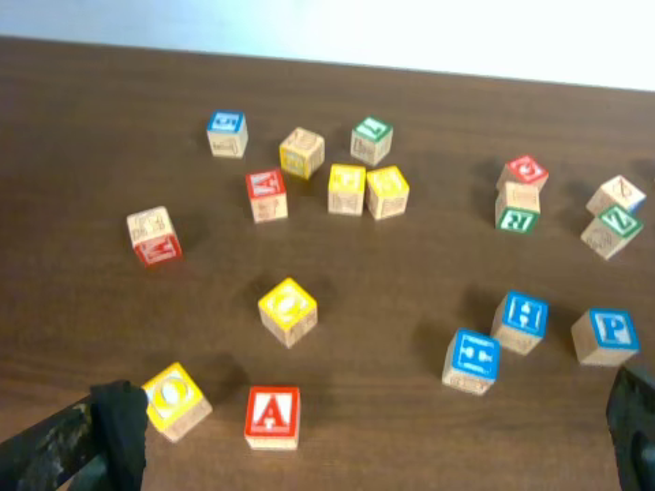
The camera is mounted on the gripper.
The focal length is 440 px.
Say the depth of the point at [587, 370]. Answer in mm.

316 mm

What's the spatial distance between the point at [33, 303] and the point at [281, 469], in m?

0.229 m

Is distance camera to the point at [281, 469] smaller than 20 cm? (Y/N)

N

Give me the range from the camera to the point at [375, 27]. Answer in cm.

51.3 cm

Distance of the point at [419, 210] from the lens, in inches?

16.1 in

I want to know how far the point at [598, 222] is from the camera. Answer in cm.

36.6 cm

